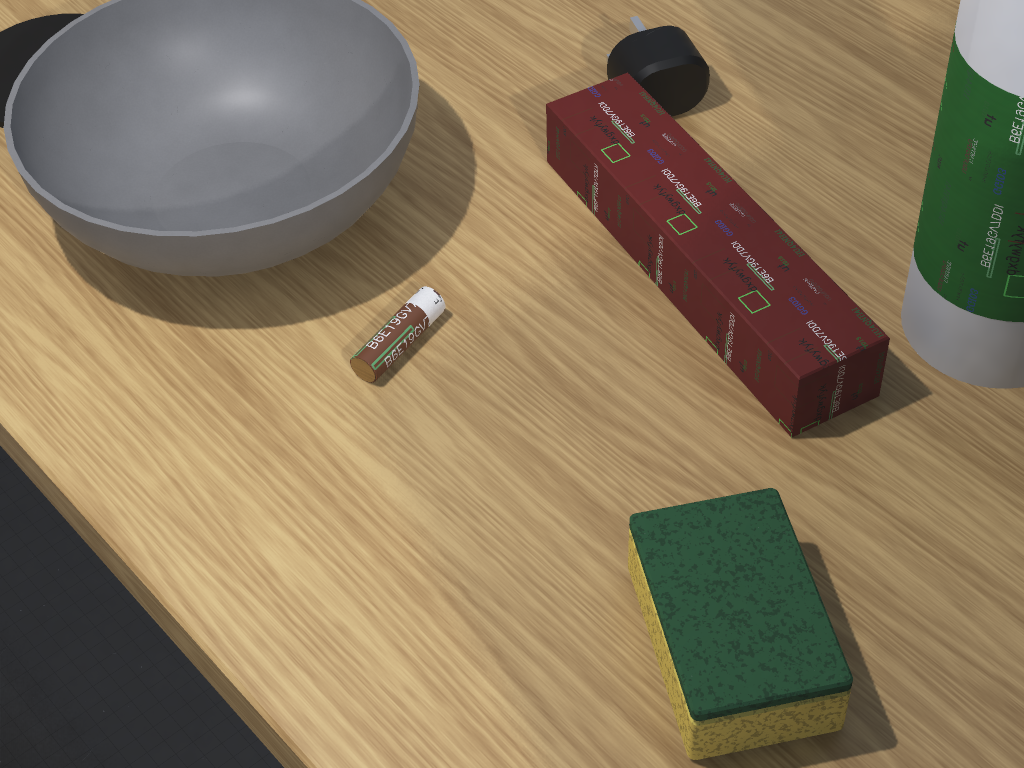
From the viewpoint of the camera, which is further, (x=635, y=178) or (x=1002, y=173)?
(x=635, y=178)

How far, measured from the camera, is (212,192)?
2.715 ft

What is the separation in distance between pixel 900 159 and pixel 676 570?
0.949 ft

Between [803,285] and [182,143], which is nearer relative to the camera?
[803,285]

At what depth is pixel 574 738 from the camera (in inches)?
24.85

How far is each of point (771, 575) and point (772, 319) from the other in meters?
0.12

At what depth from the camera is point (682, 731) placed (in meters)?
0.62

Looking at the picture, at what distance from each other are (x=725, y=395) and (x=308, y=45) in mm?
276

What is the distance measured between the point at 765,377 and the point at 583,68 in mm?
238

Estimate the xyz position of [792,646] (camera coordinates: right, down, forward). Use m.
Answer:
(0.098, 0.092, 0.615)

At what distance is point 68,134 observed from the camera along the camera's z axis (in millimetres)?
820

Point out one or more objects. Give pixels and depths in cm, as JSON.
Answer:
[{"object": "sponge", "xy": [737, 624], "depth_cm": 62.2}, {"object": "bowl", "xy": [213, 128], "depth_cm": 85.6}]

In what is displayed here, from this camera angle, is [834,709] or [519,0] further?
[519,0]

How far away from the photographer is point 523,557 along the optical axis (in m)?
0.69

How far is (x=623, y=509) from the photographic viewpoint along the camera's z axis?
700 millimetres

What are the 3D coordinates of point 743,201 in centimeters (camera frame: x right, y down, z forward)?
(10.0, -7.9, 76.4)

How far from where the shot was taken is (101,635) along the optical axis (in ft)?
5.59

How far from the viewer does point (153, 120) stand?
33.47 inches
